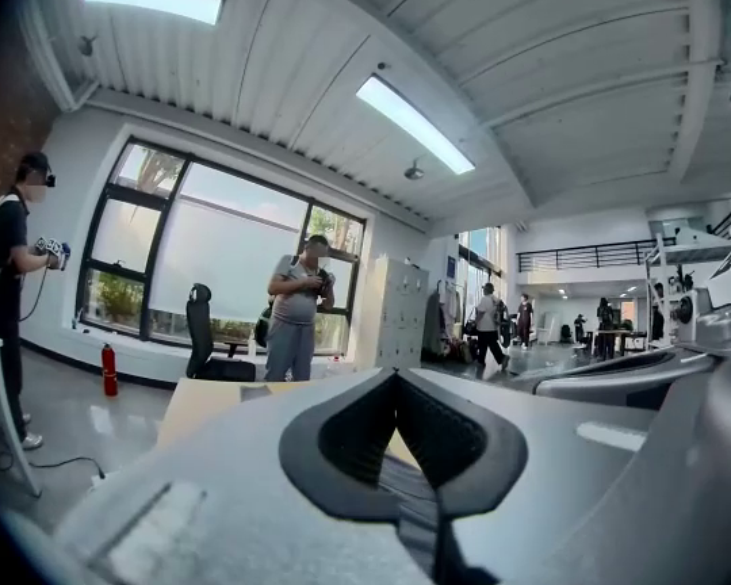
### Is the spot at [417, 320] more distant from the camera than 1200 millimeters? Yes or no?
Yes.

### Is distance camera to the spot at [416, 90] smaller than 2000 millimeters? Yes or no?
Yes.

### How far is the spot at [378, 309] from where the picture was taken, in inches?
97.0 inches.

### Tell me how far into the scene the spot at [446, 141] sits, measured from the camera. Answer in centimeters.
118.2 centimeters.

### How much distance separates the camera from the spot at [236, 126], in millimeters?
1645 millimeters.

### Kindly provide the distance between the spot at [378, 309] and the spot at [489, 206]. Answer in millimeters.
2154 millimeters.

